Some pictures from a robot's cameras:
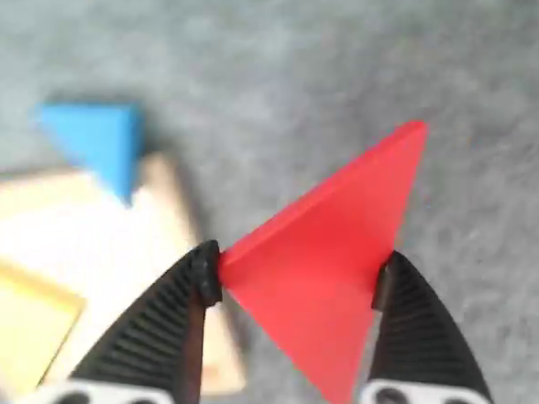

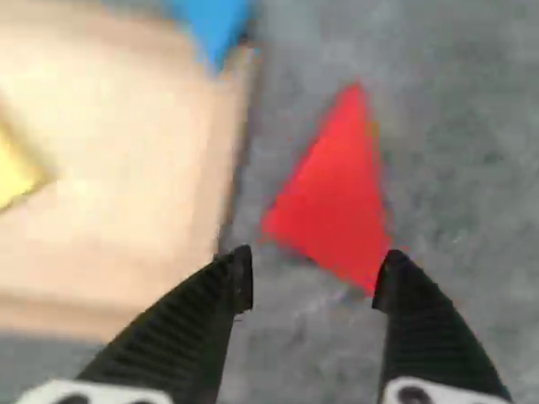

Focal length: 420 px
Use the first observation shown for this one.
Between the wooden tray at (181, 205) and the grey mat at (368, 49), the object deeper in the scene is the wooden tray.
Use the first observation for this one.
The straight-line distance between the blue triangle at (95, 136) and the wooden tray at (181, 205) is 1.5 in.
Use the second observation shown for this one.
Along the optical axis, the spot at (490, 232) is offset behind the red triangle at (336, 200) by 1.0 in.
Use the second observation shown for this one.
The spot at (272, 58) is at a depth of 6.2 in.
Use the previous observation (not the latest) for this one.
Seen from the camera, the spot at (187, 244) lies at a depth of 6.3 in.
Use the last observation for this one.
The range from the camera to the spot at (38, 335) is 6.5 in.
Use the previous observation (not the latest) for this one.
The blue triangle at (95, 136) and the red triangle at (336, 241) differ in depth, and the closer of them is the red triangle.
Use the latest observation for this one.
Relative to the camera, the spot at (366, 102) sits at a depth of 6.6 in.
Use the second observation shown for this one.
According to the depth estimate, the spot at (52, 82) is 5.6 in from the camera.
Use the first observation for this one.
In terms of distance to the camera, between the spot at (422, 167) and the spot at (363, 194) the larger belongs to the spot at (422, 167).
